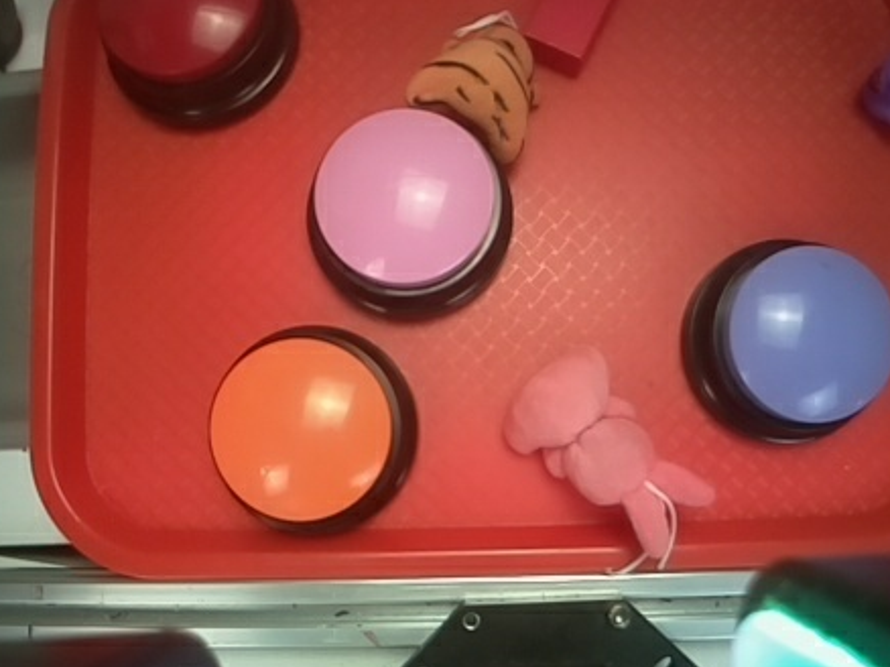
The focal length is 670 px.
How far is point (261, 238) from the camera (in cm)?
29.4
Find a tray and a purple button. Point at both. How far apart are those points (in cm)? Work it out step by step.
Tray: pixel (710, 133), depth ≈ 29.9 cm
Purple button: pixel (407, 184), depth ≈ 25.9 cm
Offset in the image plane ≈ 13.8 cm
Depth offset = 29.9 − 25.9 = 4.0 cm
Straight-line distance = √(offset in the image plane² + depth offset²) = √(13.8² + 4.0²) = 14.4 cm
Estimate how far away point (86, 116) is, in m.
0.29
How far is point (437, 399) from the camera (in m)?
0.29
